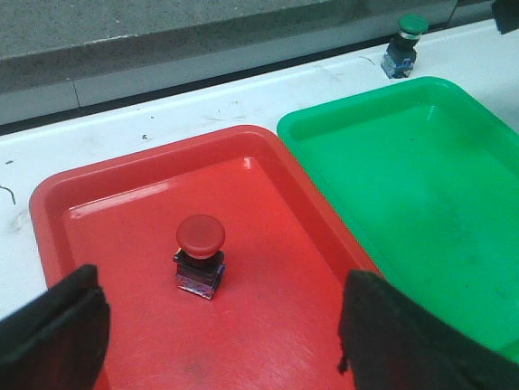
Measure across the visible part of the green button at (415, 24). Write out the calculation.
Physical size: about 3.7 cm
Edges: (399, 24), (428, 24)
Size in pixels = 428 - 399 = 29 px
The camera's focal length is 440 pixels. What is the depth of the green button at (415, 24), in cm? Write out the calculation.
Distance from the camera = focal length * physical size / size in pixels = 440 * 3.7 / 29 = 56.1 cm
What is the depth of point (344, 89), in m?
0.600
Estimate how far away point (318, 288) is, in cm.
40.0
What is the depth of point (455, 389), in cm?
7.0
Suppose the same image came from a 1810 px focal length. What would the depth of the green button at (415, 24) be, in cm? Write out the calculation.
Distance from the camera = focal length * physical size / size in pixels = 1810 * 3.7 / 29 = 230.9 cm
